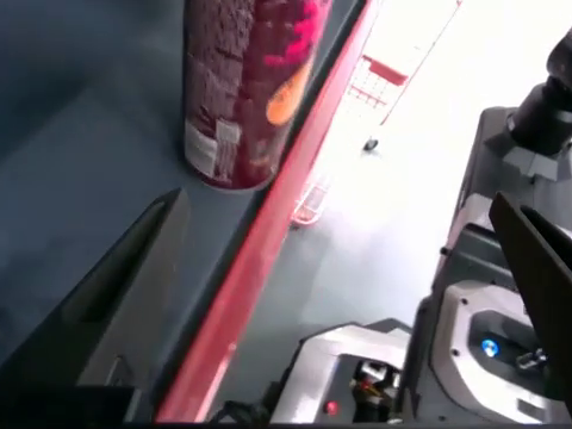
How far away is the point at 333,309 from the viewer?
48.93 inches

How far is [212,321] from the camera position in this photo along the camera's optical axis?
21.2 centimetres

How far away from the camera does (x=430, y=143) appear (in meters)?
1.788

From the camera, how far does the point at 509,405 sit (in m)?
0.361

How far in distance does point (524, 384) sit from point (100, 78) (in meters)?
0.467

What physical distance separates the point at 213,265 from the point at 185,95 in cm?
9.7

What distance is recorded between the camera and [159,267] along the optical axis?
0.343ft

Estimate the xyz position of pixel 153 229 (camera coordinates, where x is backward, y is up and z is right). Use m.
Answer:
(-0.108, -0.004, -0.035)

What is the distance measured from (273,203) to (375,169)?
139.7 cm

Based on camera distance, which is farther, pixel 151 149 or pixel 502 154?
pixel 502 154

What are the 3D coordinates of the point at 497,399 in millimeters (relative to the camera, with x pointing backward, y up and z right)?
(-361, -178, 203)

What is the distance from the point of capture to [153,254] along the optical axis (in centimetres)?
10.0

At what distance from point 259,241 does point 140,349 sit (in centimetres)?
15.8

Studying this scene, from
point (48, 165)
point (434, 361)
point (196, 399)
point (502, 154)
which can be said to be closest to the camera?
point (196, 399)

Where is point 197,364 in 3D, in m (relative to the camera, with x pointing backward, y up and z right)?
(-0.200, -0.075, -0.044)

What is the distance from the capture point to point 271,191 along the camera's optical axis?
0.879 ft

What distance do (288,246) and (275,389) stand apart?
443 millimetres

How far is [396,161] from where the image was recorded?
165.7 cm

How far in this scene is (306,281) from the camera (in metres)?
1.261

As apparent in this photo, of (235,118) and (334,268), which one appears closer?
(235,118)

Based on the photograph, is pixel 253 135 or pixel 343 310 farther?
pixel 343 310

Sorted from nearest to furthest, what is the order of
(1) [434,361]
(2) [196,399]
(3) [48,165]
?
(2) [196,399] → (3) [48,165] → (1) [434,361]

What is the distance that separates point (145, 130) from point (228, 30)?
11.6 cm
